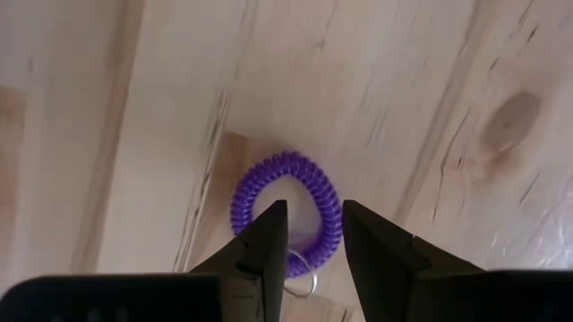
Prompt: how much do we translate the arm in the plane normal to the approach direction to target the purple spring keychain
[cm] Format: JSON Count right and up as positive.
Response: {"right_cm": -1.1, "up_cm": 1.4}

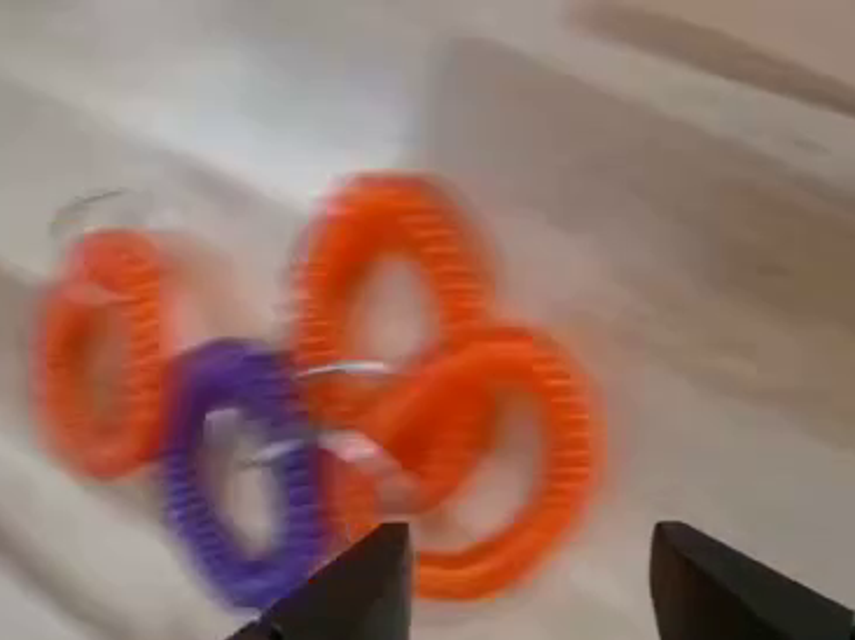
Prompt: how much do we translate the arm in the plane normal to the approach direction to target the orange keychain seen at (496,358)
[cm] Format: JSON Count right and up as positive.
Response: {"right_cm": -0.5, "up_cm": 2.0}

